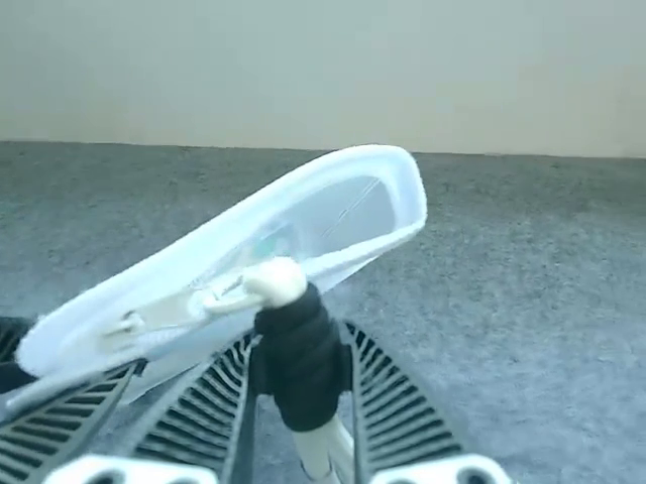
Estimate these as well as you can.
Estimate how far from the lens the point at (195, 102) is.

About 50.2 cm.

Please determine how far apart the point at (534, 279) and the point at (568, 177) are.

About 16.4 cm.

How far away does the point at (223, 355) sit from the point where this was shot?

About 10.5 cm.

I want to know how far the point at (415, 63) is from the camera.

About 44.6 cm.

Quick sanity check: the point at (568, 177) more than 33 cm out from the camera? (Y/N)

Y.

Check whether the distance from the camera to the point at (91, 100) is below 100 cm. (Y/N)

Y.

